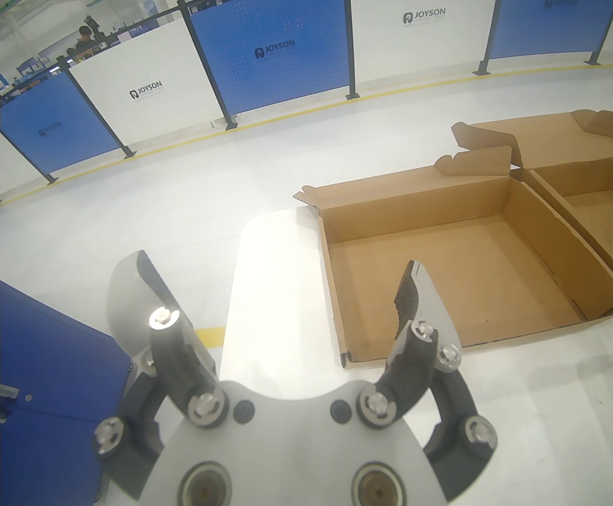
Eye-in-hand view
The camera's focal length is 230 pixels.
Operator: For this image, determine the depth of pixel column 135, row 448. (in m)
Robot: 0.06 m
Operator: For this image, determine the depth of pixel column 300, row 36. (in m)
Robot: 2.26 m
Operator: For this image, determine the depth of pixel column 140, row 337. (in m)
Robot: 0.08 m
